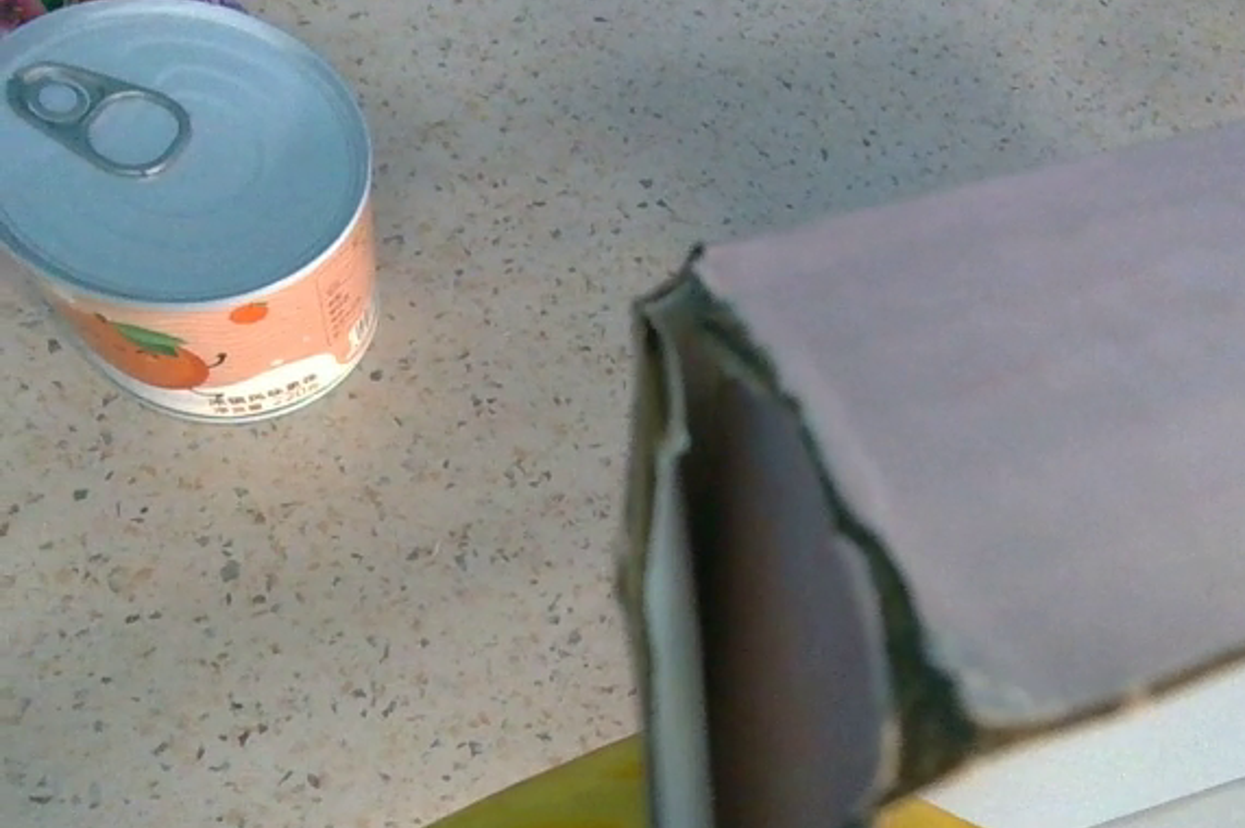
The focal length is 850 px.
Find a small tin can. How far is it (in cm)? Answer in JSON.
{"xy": [186, 157], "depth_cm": 17.4}
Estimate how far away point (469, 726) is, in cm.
20.9
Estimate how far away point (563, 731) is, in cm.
21.5
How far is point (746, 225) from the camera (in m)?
0.288
